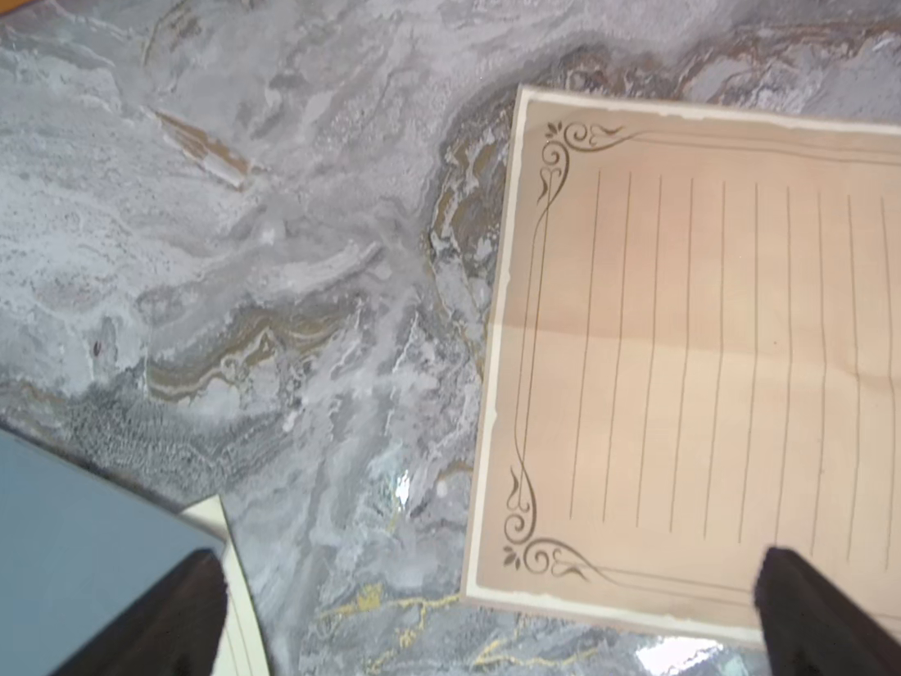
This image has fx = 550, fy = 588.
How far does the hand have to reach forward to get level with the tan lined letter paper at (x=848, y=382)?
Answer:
10.5 centimeters
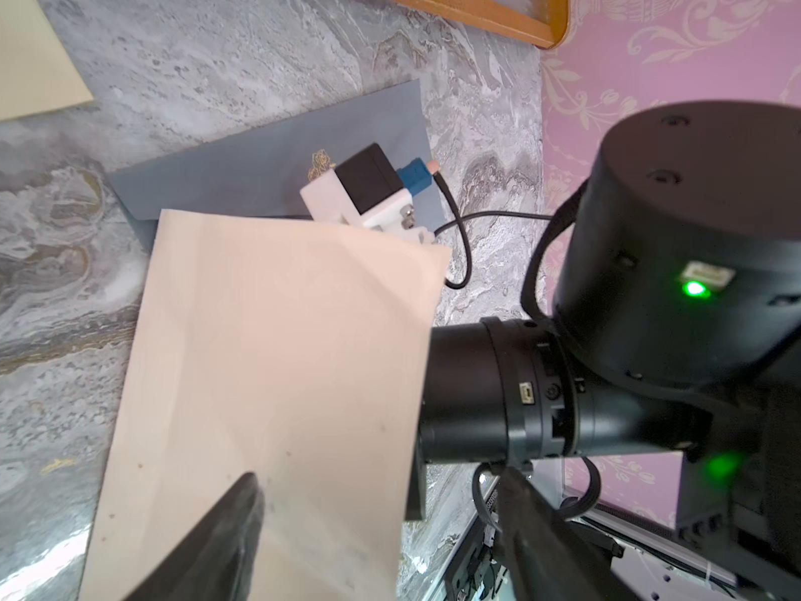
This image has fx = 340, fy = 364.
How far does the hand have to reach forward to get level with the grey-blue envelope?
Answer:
12.0 centimeters
